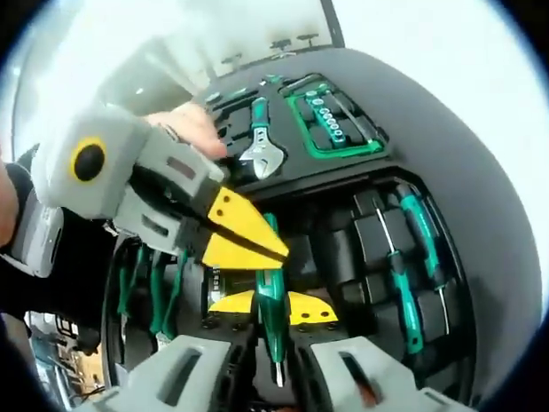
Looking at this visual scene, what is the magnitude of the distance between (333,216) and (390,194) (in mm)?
52

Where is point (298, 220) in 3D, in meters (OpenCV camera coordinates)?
(0.019, 0.011, 0.145)

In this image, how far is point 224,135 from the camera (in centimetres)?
25.4

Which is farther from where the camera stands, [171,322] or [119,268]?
[119,268]

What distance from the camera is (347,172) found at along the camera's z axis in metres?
0.148

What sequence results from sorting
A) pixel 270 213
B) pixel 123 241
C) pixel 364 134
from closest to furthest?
pixel 270 213
pixel 364 134
pixel 123 241

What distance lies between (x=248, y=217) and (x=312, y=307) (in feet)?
0.196

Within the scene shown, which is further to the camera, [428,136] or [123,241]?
[123,241]

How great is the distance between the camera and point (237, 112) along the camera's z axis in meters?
0.287

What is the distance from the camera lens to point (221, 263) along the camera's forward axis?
10.3cm

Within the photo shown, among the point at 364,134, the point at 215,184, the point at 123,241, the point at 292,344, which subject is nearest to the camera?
the point at 292,344

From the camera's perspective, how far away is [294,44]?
2.484 metres

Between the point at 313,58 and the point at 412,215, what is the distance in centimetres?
63.9

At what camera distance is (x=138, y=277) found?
0.165 meters

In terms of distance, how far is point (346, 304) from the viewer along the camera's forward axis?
0.101 metres

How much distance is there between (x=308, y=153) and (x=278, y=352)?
170 millimetres

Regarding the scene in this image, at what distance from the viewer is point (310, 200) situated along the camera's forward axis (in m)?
0.151

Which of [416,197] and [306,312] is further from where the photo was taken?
[416,197]

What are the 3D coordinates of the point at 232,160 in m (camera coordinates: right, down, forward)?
(-0.049, -0.053, 0.211)

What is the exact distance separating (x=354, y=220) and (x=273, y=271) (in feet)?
0.227

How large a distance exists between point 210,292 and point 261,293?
4.7cm

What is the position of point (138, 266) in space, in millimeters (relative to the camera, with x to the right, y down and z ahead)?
(-163, 73, 173)

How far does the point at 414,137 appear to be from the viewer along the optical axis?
172 millimetres
